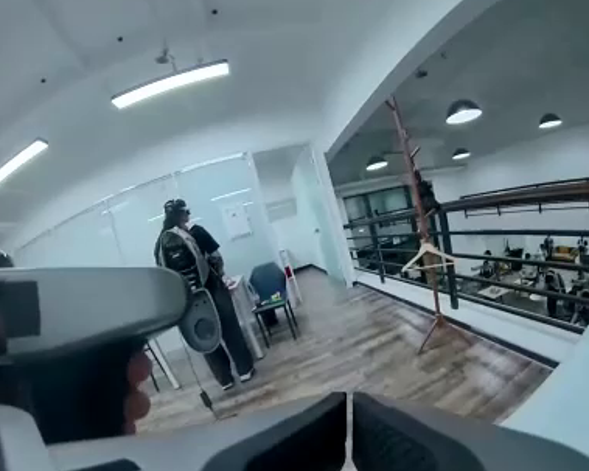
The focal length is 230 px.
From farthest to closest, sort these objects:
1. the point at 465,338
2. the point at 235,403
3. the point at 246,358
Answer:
the point at 246,358 → the point at 235,403 → the point at 465,338

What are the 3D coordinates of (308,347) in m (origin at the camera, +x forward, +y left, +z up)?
(2.011, -0.100, -1.026)

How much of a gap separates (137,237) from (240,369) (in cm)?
255.0

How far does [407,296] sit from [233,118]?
10.917 ft

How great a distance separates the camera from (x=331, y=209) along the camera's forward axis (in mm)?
3581

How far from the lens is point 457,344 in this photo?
4.077 ft

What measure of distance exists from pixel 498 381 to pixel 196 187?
382.7 centimetres

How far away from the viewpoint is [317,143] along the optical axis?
139.19 inches

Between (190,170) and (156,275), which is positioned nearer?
(156,275)

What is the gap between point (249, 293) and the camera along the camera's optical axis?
2.435 meters

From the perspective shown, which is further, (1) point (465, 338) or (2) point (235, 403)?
(2) point (235, 403)

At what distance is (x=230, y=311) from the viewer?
1.808 m

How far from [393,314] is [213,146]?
10.557 feet

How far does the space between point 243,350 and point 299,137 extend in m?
2.965

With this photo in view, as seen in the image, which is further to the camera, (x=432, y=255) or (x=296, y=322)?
(x=296, y=322)

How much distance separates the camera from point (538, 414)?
0.433 feet

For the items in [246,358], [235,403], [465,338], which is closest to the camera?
[465,338]

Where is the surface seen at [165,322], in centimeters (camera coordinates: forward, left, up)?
(10.2, 6.2, -3.8)

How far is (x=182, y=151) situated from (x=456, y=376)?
396.9 centimetres

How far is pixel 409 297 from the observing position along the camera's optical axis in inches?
85.30

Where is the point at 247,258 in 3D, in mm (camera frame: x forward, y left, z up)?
(3367, 663, -319)

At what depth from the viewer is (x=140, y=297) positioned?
98mm

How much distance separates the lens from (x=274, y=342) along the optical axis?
2363mm
